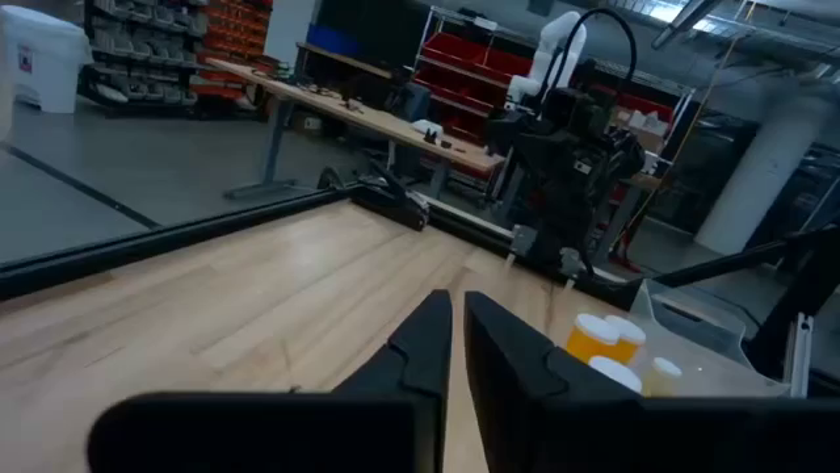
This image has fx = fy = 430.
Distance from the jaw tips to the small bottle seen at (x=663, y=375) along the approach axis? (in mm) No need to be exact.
253
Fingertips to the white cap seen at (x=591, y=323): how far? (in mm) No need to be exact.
387
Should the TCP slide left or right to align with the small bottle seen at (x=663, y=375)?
right
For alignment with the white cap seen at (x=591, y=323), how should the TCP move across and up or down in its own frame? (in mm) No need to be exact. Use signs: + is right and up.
[168, -182]
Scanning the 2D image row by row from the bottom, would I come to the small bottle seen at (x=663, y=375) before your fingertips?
yes
